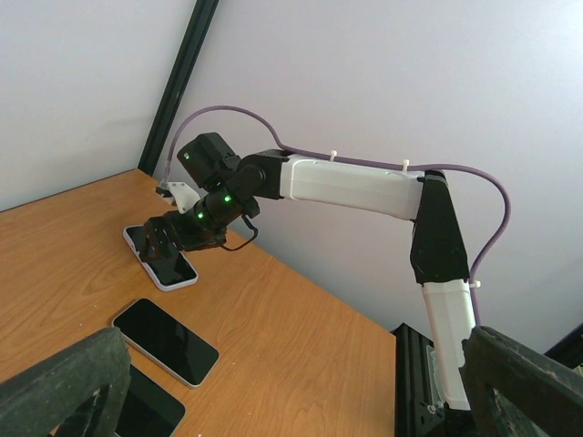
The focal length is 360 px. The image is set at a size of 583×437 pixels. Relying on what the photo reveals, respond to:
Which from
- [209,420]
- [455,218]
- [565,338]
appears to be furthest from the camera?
[565,338]

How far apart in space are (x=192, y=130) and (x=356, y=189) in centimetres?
51.1

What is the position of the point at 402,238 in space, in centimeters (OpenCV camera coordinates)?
(24.6, 4.2, 77.1)

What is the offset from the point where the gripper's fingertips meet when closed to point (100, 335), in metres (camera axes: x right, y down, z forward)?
(-0.046, -0.007, -0.011)

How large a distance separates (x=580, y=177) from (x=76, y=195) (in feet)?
3.002

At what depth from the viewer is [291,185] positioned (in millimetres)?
461

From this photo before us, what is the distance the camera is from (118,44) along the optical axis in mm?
577

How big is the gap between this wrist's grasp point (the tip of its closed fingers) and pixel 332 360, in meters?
0.581

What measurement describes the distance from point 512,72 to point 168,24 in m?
0.622

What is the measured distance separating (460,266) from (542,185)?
0.387 metres

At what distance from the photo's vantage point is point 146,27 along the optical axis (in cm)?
61.1

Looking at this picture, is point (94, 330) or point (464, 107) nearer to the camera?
point (94, 330)

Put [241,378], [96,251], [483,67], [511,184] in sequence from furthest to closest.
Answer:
[511,184] > [483,67] > [96,251] > [241,378]

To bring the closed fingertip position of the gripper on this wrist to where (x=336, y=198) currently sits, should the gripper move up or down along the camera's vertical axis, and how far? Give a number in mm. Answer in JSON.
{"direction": "up", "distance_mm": 62}

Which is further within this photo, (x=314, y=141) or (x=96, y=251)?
(x=314, y=141)

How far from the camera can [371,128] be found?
70.7cm

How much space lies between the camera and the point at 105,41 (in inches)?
21.58

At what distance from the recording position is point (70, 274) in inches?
20.08

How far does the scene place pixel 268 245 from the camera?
864 millimetres

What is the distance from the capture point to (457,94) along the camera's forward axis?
64.3 centimetres

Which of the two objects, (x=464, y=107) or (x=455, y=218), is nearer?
(x=455, y=218)

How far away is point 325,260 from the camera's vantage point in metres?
0.837

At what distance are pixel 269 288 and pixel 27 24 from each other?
0.543 m

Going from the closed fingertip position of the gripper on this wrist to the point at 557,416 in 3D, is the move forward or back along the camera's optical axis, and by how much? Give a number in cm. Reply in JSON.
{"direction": "back", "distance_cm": 3.3}

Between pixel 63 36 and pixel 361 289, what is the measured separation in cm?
72.5

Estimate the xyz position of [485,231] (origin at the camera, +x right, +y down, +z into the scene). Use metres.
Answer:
(0.396, 0.025, 0.709)

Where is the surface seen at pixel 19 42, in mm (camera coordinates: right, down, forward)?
(-329, -217, 432)
